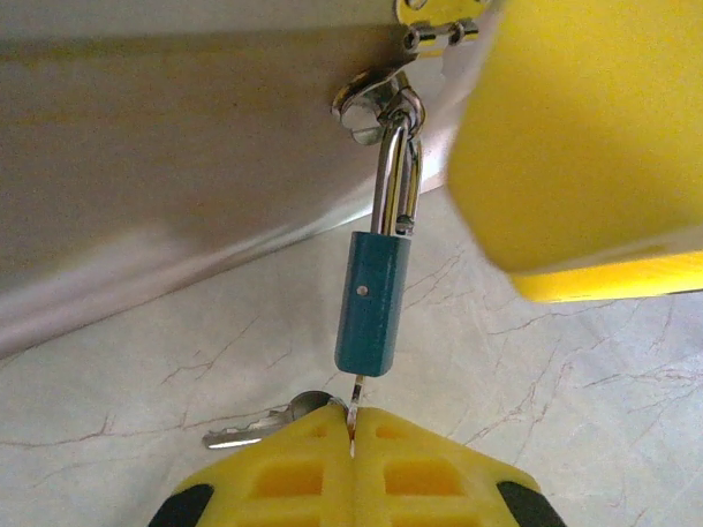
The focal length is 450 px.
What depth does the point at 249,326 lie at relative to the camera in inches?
4.29

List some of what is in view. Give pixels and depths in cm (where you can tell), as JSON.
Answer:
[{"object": "tin", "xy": [160, 102]}, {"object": "padlock", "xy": [371, 303], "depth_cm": 8.3}, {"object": "key", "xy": [356, 393]}]

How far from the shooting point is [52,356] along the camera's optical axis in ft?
0.299

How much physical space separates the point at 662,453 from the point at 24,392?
0.165 m

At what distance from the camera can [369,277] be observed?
0.083 metres

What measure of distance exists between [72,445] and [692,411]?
176 millimetres

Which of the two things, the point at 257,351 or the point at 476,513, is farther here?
the point at 257,351

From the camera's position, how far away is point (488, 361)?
12.8 cm

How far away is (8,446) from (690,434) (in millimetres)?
181

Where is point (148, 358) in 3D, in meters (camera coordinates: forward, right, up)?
(0.097, -0.044, -0.020)

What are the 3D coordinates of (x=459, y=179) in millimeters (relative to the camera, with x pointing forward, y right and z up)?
(46, 11, 9)

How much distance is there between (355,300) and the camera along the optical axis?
0.083m

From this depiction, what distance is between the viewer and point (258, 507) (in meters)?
0.058

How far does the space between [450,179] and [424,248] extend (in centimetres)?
9.5

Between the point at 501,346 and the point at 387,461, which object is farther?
the point at 501,346

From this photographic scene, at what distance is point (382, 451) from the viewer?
0.072 metres

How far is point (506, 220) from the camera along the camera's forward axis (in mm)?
43

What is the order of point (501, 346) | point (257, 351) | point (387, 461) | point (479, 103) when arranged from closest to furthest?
1. point (479, 103)
2. point (387, 461)
3. point (257, 351)
4. point (501, 346)
